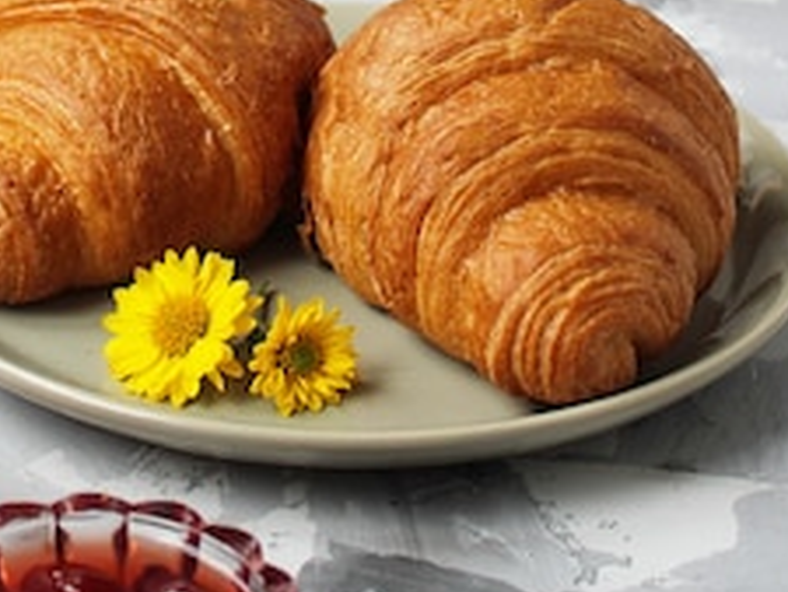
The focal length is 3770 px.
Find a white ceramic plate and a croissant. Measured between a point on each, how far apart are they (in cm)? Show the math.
White ceramic plate: pixel (390, 355), depth ≈ 89.3 cm
Croissant: pixel (523, 176), depth ≈ 86.7 cm
Difference across the image ≈ 5.3 cm
Depth difference = 89.3 - 86.7 = 2.6 cm
Distance = sqrt(difference across the image^2 + depth difference^2) = sqrt(5.3^2 + 2.6^2) = 5.9 cm
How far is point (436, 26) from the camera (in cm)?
89.9
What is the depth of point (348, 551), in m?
0.84
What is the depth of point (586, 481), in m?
0.86
